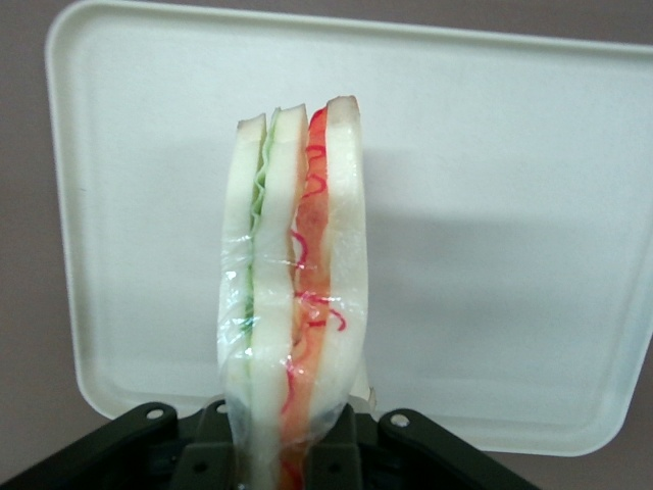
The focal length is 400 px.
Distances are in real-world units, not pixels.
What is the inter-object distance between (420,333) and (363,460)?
16.9 cm

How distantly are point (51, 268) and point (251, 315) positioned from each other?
22.5 centimetres

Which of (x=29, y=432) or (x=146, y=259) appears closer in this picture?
(x=146, y=259)

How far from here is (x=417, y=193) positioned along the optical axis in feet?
0.80

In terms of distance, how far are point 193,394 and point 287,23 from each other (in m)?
0.25

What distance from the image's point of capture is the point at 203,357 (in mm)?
275

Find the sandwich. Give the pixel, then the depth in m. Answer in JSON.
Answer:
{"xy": [296, 276], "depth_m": 0.109}

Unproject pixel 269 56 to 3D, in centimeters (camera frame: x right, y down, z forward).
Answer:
(-3.4, -11.1, 22.5)

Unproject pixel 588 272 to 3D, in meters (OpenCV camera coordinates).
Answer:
(0.168, 0.014, 0.255)

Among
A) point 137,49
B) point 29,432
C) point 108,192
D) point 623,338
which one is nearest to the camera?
point 137,49

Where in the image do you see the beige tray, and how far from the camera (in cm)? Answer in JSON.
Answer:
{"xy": [490, 235], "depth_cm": 25.0}

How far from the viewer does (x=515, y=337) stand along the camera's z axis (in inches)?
10.55

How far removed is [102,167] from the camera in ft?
0.80

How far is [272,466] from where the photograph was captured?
0.10 metres

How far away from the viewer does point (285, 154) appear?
0.405ft

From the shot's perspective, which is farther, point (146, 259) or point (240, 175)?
point (146, 259)

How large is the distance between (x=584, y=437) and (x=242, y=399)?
29.6 cm

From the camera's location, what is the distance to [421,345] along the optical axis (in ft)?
0.89

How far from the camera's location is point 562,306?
26.2 cm
